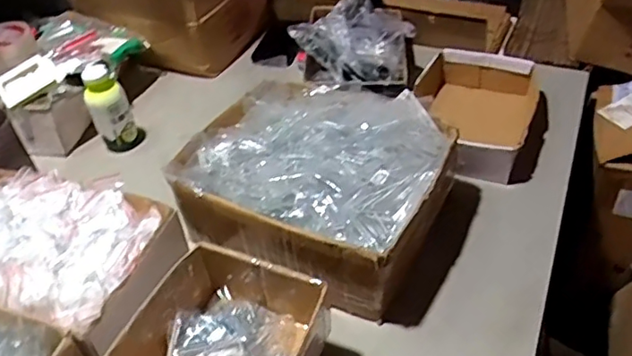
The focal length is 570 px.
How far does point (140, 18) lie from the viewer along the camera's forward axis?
1.020 meters

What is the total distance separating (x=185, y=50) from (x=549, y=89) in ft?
2.076

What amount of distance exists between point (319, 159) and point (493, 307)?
275mm

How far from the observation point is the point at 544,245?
74.7 centimetres

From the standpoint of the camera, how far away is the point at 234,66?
1.052 metres

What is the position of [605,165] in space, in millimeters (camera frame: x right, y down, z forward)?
(471, -20, 925)

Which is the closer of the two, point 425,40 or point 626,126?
point 626,126

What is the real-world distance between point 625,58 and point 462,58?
28.8 centimetres

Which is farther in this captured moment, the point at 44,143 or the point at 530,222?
the point at 44,143

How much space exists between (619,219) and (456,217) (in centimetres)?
35.5

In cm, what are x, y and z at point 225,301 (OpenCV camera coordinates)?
(-10.5, 14.3, 65.5)

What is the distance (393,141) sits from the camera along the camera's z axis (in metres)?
0.708

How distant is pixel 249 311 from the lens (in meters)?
0.619

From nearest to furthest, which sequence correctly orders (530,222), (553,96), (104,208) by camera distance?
(104,208) < (530,222) < (553,96)

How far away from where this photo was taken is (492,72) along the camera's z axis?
3.078ft

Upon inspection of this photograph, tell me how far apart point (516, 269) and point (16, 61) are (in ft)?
2.690

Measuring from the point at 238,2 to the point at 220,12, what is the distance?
0.178ft

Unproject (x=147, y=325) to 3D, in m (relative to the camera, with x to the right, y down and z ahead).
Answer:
(-0.178, 0.155, 0.599)

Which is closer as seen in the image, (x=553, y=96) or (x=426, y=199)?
(x=426, y=199)

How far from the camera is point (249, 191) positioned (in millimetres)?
688

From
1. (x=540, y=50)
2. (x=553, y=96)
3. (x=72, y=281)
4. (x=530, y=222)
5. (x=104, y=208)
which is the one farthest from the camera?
(x=540, y=50)

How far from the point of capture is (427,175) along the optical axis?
2.289ft

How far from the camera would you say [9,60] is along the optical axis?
0.916m
